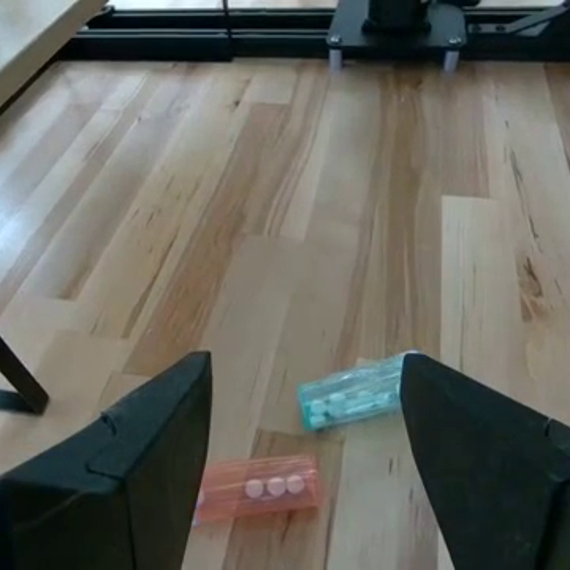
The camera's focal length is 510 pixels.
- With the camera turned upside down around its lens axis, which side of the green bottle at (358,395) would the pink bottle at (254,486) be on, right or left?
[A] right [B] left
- A
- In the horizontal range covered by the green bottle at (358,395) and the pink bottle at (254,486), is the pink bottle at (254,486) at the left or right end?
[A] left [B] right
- A
